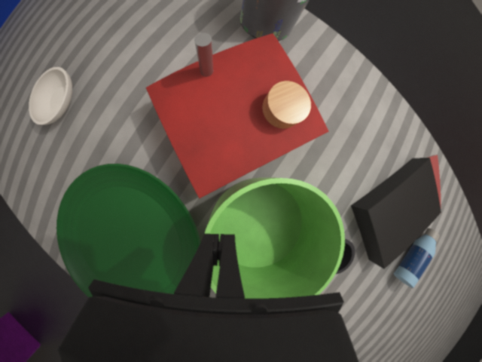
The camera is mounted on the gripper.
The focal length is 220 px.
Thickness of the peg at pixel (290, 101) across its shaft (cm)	3.8 cm
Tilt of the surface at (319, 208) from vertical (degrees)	2 deg
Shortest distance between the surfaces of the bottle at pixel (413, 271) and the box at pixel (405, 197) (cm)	2.4 cm
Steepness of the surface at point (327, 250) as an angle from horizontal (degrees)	88 deg
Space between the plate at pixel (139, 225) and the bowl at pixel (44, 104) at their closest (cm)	8.6 cm
